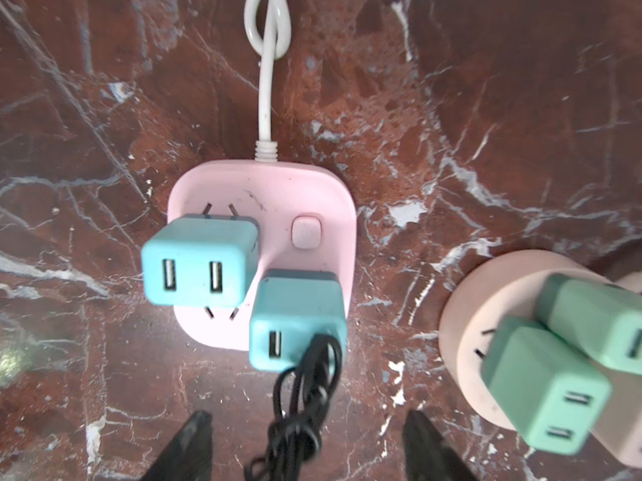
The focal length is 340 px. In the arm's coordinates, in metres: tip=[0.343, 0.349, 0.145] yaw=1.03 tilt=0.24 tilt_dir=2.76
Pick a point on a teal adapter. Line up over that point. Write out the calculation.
Teal adapter: at (292, 309)
Where the gripper would land: (303, 362)
Gap right in the picture ≈ -0.005 m
Gap up in the picture ≈ 0.010 m
Picture right, in the arm's axes = (cos(yaw), sin(yaw)) = (cos(1.03), sin(1.03)) = (0.515, 0.857)
Picture up, in the arm's axes = (-sin(yaw), cos(yaw)) = (-0.857, 0.515)
Move = gap right × picture right + gap up × picture up = -0.005 × (0.515, 0.857) + 0.010 × (-0.857, 0.515) = (-0.011, 0.001) m
Target = tip + move = (0.343, 0.349) + (-0.011, 0.001) = (0.332, 0.350) m
Distance to move = √((-0.011)² + 0.001²) = 0.011 m
Lined up already (within 0.02 m)? 0.011 < 0.02, so yes
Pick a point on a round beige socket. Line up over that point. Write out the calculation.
Round beige socket: at (474, 304)
Where the gripper would land: (303, 362)
Gap right in the picture ≈ 0.094 m
Gap up in the picture ≈ -0.008 m (measured parallel to the ground, though from here the point appears above the landing spot)
Picture right, in the arm's axes = (cos(yaw), sin(yaw)) = (cos(1.03), sin(1.03)) = (0.515, 0.857)
Picture up, in the arm's axes = (-sin(yaw), cos(yaw)) = (-0.857, 0.515)
Move = gap right × picture right + gap up × picture up = 0.094 × (0.515, 0.857) + (-0.008) × (-0.857, 0.515) = (0.055, 0.076) m
Target = tip + move = (0.343, 0.349) + (0.055, 0.076) = (0.398, 0.425) m
Distance to move = √(0.055² + 0.076²) = 0.094 m
Lined up already (within 0.02 m)? 0.094 ≥ 0.02, so no
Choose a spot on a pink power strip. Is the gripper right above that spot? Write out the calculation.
Pink power strip: at (329, 198)
Where the gripper would land: (303, 362)
Gap right in the picture ≈ 0.011 m
Gap up in the picture ≈ 0.049 m
Picture right, in the arm's axes = (cos(yaw), sin(yaw)) = (cos(1.03), sin(1.03)) = (0.515, 0.857)
Picture up, in the arm's axes = (-sin(yaw), cos(yaw)) = (-0.857, 0.515)
Move = gap right × picture right + gap up × picture up = 0.011 × (0.515, 0.857) + 0.049 × (-0.857, 0.515) = (-0.036, 0.035) m
Target = tip + move = (0.343, 0.349) + (-0.036, 0.035) = (0.307, 0.384) m
Distance to move = √((-0.036)² + 0.035²) = 0.050 m
Lined up (within 0.02 m)? 0.050 ≥ 0.02, so no
